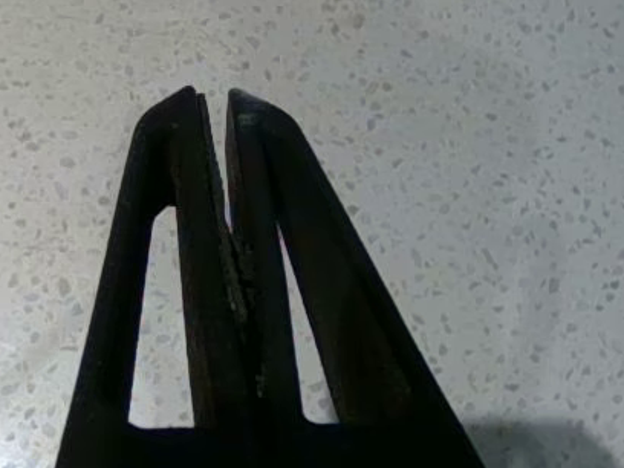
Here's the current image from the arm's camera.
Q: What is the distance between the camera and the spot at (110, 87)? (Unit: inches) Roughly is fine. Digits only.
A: 14
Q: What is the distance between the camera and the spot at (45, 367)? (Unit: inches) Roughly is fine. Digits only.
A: 13
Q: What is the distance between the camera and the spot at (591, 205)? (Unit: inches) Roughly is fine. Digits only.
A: 15
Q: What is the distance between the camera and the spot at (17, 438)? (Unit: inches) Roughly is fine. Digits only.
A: 13
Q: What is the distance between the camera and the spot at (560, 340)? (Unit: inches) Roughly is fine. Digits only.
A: 14
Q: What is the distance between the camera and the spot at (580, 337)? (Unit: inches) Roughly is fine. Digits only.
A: 14
